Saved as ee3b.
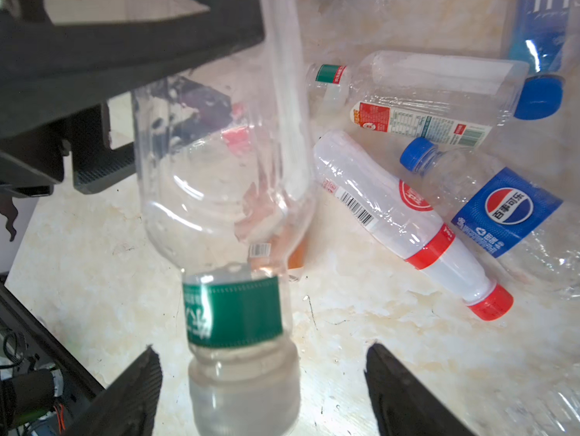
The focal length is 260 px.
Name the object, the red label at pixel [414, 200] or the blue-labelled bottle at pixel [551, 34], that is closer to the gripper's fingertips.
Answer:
red label
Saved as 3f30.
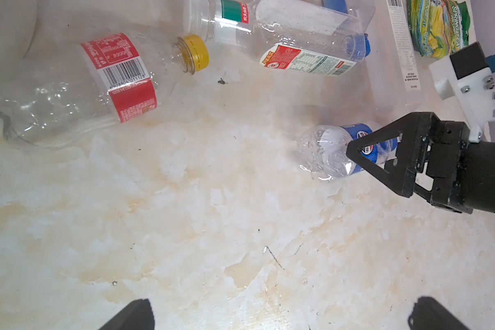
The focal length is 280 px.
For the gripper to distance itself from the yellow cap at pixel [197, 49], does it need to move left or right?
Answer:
right
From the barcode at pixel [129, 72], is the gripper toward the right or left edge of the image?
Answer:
right
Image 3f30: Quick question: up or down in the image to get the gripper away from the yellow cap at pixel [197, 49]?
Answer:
down
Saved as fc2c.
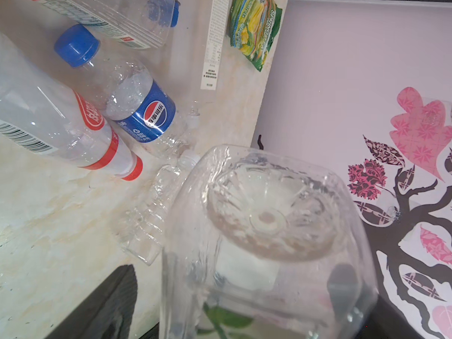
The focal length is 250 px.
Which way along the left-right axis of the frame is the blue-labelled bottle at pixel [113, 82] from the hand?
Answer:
left
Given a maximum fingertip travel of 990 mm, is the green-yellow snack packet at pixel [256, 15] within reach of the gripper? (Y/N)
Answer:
Y
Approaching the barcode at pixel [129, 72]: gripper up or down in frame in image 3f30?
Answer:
up
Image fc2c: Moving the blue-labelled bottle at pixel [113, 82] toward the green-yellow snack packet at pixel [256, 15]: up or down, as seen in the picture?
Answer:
up
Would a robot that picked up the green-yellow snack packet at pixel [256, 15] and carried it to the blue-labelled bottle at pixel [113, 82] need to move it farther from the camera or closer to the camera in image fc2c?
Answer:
closer
